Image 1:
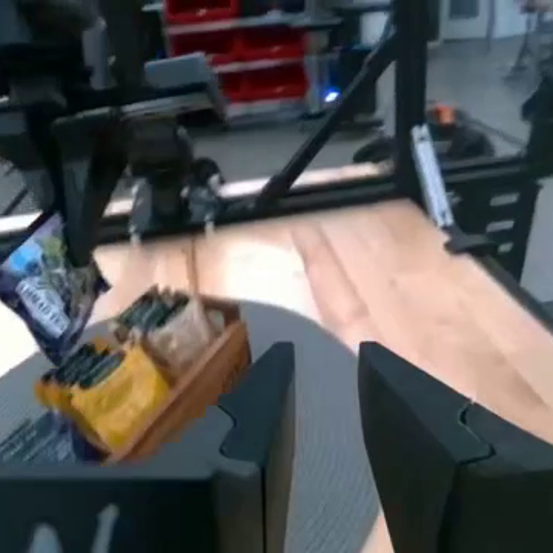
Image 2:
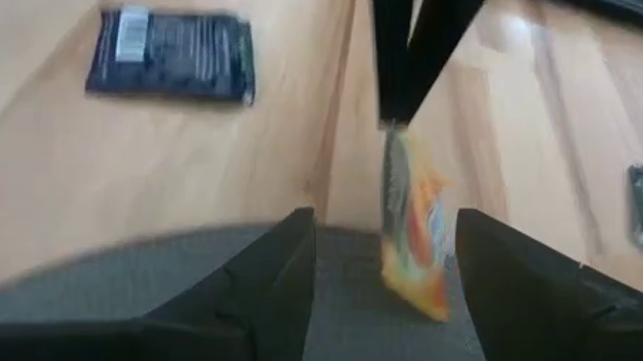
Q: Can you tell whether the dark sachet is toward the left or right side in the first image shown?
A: left
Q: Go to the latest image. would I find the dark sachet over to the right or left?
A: left
